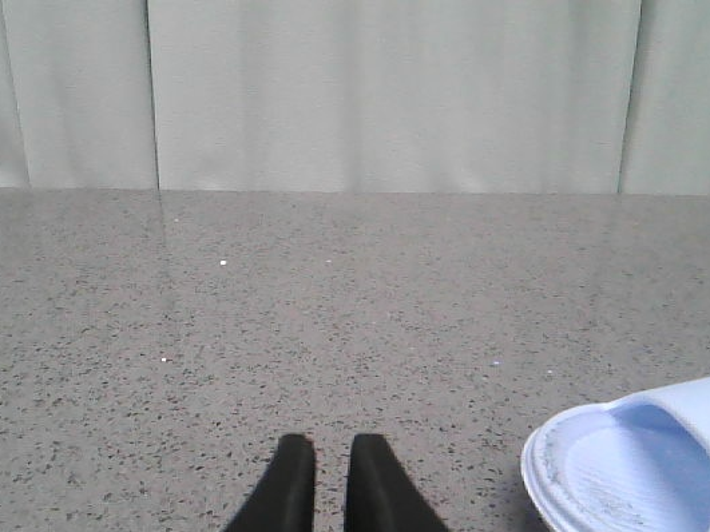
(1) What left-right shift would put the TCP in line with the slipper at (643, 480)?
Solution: right: 103 millimeters
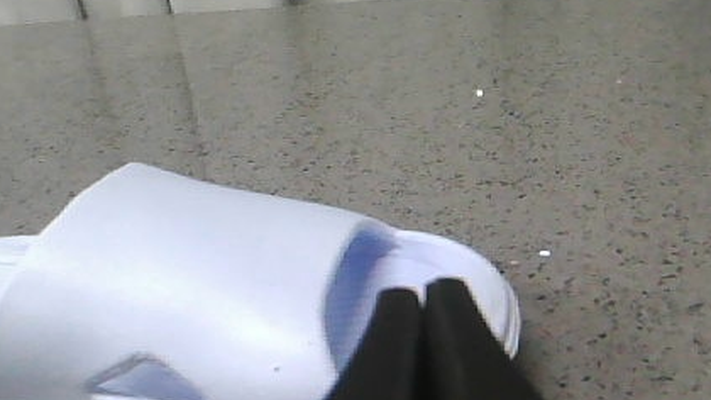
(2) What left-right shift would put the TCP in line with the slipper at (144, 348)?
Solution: left: 68 millimeters
